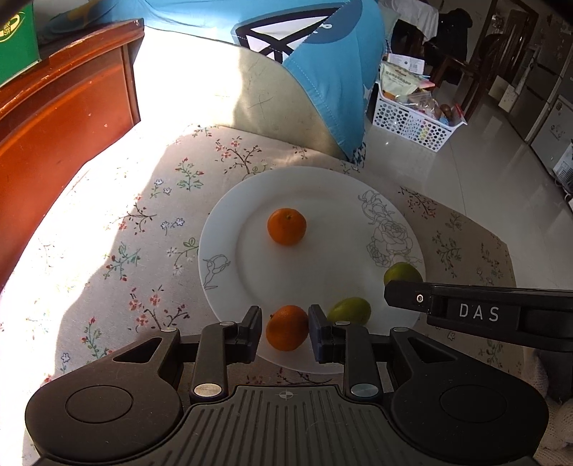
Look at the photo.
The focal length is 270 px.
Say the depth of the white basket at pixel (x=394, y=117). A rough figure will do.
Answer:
0.99 m.
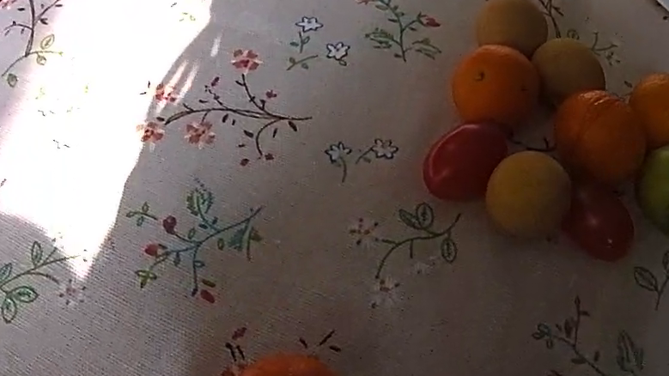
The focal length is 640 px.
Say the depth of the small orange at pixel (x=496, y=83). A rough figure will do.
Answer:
0.20 m.
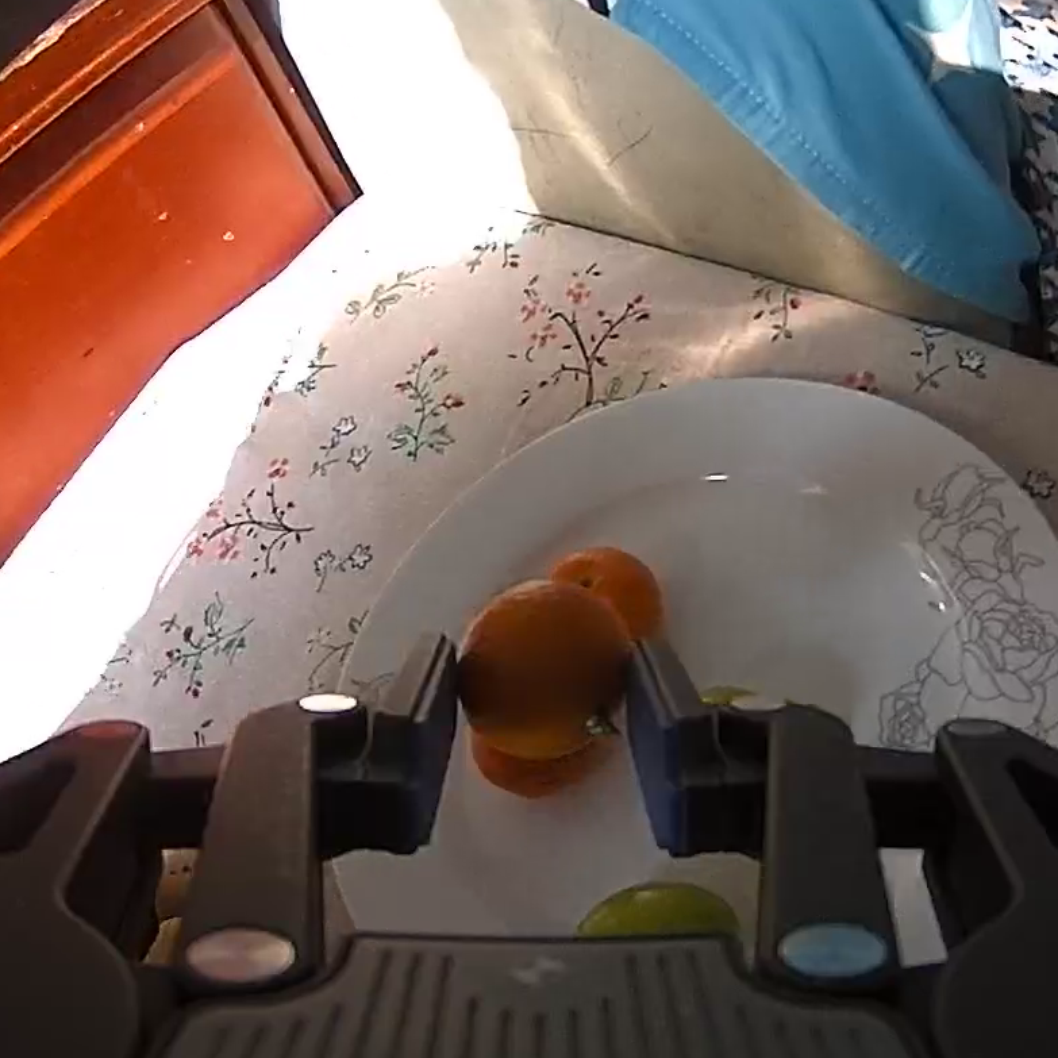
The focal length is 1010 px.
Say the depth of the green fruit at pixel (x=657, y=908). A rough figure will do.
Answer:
0.20 m.
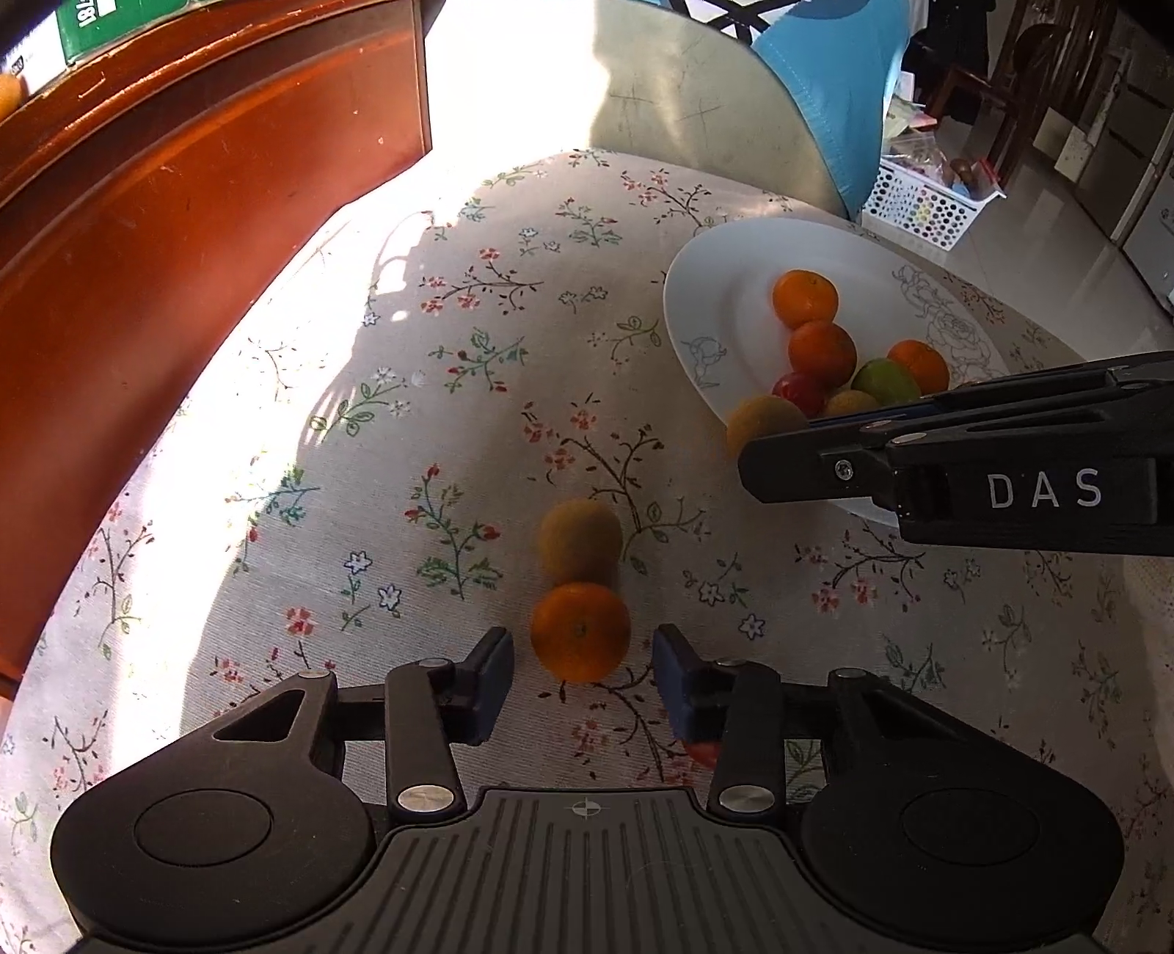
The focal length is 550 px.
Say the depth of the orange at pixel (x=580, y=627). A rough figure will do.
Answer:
0.15 m.
